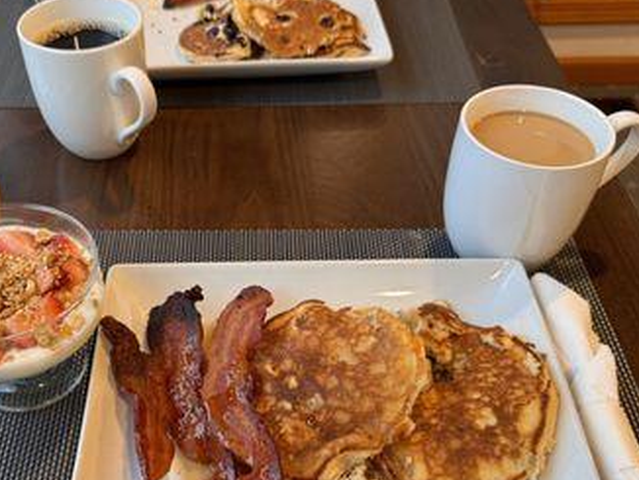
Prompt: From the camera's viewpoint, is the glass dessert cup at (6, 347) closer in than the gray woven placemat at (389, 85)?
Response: yes

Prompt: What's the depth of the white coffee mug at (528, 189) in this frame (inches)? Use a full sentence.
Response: From the viewpoint of this photo, the white coffee mug at (528, 189) is 20.4 inches away.

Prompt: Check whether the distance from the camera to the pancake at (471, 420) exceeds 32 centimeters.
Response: yes

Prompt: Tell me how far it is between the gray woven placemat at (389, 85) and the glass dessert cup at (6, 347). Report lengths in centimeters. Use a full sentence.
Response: As the crow flies, the gray woven placemat at (389, 85) to the glass dessert cup at (6, 347) is 36.4 centimeters.

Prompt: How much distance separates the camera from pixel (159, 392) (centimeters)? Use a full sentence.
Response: The camera sees pixel (159, 392) at a depth of 48.9 centimeters.

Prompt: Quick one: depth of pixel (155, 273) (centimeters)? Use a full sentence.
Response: The camera is separated from pixel (155, 273) by 53.6 centimeters.

